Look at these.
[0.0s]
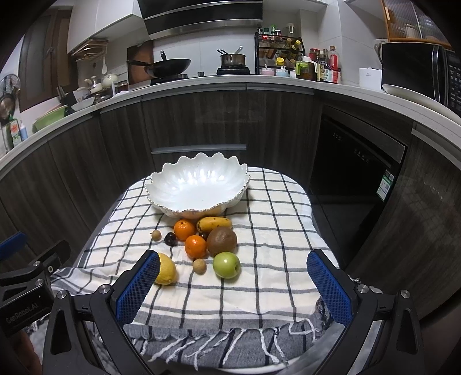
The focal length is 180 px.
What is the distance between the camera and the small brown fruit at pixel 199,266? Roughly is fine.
31 centimeters
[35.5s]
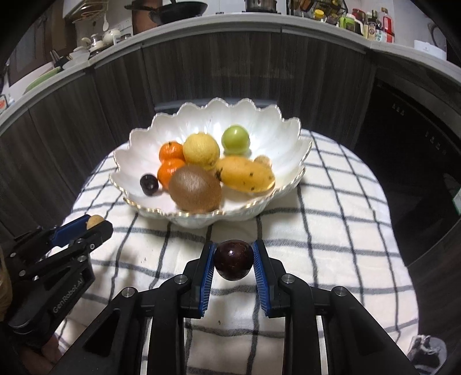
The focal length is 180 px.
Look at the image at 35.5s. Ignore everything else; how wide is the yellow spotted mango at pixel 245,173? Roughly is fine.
4 centimeters
